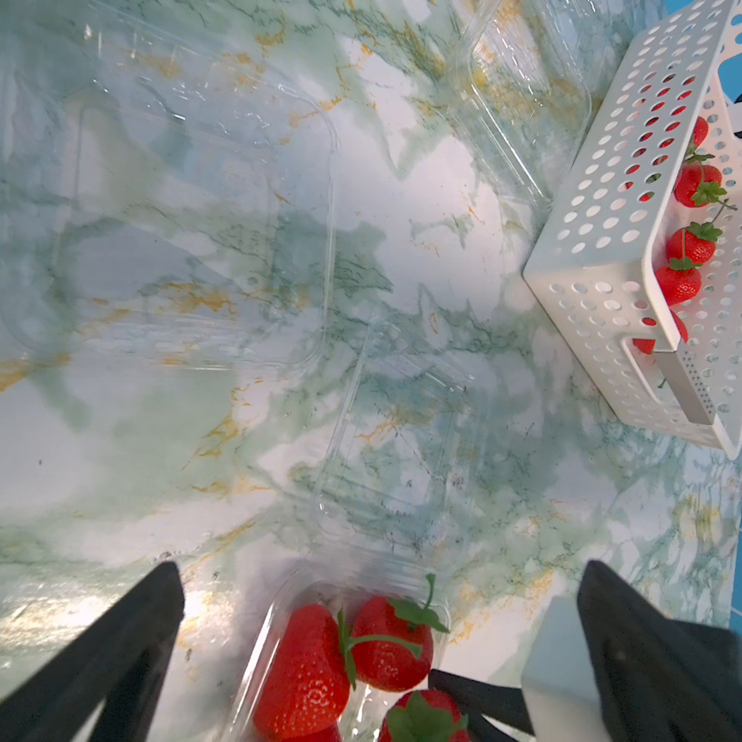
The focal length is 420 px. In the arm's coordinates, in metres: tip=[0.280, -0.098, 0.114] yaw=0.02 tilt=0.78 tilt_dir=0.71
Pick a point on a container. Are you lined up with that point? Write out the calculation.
Container: at (396, 477)
Where the gripper would land if it went straight down: (227, 477)
Error right in the image ~ 0.092 m
Error up in the image ~ -0.016 m
Image right, in the arm's axes = (cos(yaw), sin(yaw)) = (cos(0.02), sin(0.02)) = (1.000, 0.020)
Image up, in the arm's axes = (-sin(yaw), cos(yaw)) = (-0.020, 1.000)
Move = error right * image right + error up * image up = 0.092 * (1.000, 0.020) + (-0.016) * (-0.020, 1.000) = (0.092, -0.014) m
Goal = tip + move = (0.280, -0.098) + (0.092, -0.014) = (0.372, -0.112) m
Length of the move = sqrt(0.092**2 + (-0.014)**2) = 0.093 m
Lined up (within 0.02 m)? 0.093 >= 0.02, so no
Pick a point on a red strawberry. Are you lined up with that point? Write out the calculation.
Red strawberry: at (425, 717)
Where the gripper would land if it went straight down: (227, 477)
Error right in the image ~ 0.065 m
Error up in the image ~ -0.095 m
Image right, in the arm's axes = (cos(yaw), sin(yaw)) = (cos(0.02), sin(0.02)) = (1.000, 0.020)
Image up, in the arm's axes = (-sin(yaw), cos(yaw)) = (-0.020, 1.000)
Move = error right * image right + error up * image up = 0.065 * (1.000, 0.020) + (-0.095) * (-0.020, 1.000) = (0.067, -0.094) m
Goal = tip + move = (0.280, -0.098) + (0.067, -0.094) = (0.347, -0.192) m
Length of the move = sqrt(0.067**2 + (-0.094)**2) = 0.115 m
Lined up (within 0.02 m)? 0.115 >= 0.02, so no
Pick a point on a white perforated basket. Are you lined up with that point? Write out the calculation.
White perforated basket: at (598, 253)
Where the gripper would land if it went straight down: (227, 477)
Error right in the image ~ 0.196 m
Error up in the image ~ 0.102 m
Image right, in the arm's axes = (cos(yaw), sin(yaw)) = (cos(0.02), sin(0.02)) = (1.000, 0.020)
Image up, in the arm's axes = (-sin(yaw), cos(yaw)) = (-0.020, 1.000)
Move = error right * image right + error up * image up = 0.196 * (1.000, 0.020) + 0.102 * (-0.020, 1.000) = (0.194, 0.106) m
Goal = tip + move = (0.280, -0.098) + (0.194, 0.106) = (0.474, 0.008) m
Length of the move = sqrt(0.194**2 + 0.106**2) = 0.221 m
Lined up (within 0.02 m)? 0.221 >= 0.02, so no
